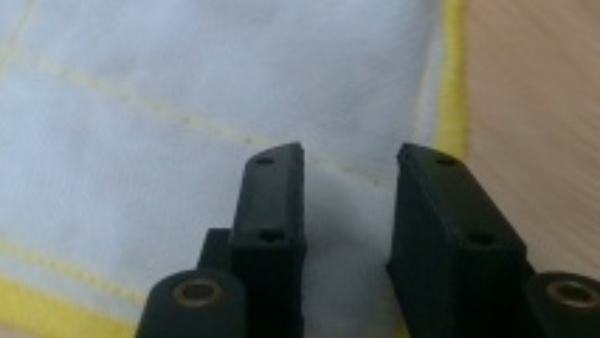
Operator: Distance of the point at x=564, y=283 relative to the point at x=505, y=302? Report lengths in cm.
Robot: Approximately 0.7 centimetres
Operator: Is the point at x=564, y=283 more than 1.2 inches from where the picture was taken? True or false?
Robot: True
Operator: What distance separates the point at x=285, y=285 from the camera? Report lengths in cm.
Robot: Approximately 7.3 centimetres
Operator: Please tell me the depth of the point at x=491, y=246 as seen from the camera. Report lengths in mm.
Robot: Approximately 72 millimetres
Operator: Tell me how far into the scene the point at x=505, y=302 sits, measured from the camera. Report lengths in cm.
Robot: Approximately 7.3 centimetres
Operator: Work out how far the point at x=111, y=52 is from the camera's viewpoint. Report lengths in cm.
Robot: Approximately 13.0 centimetres
